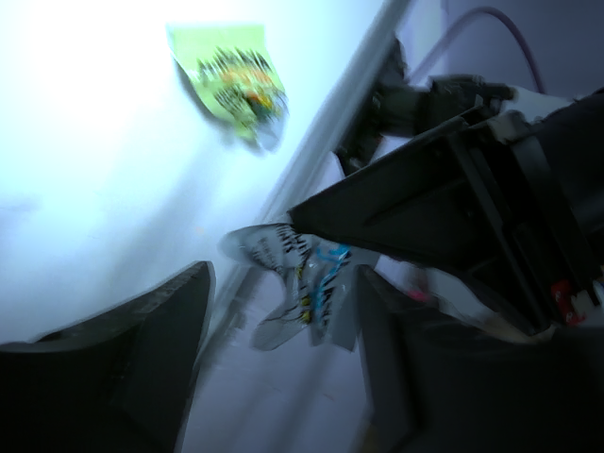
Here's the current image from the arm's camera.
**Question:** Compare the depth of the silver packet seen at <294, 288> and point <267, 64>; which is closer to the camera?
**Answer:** The closer one is the silver packet seen at <294, 288>.

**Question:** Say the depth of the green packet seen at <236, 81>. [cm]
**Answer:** Its depth is about 24.7 centimetres.

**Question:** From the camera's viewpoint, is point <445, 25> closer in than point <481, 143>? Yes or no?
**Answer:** no

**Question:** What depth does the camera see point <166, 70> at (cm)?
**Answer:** Roughly 22.6 centimetres.

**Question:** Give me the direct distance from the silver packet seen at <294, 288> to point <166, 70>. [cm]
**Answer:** Close to 15.5 centimetres.

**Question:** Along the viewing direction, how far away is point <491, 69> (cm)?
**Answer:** Roughly 66.3 centimetres from the viewpoint.

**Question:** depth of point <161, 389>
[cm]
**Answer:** Estimated at 10.6 centimetres.

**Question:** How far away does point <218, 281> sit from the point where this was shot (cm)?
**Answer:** 31.0 centimetres from the camera.

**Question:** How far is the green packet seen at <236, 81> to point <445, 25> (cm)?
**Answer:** They're about 55.1 centimetres apart.

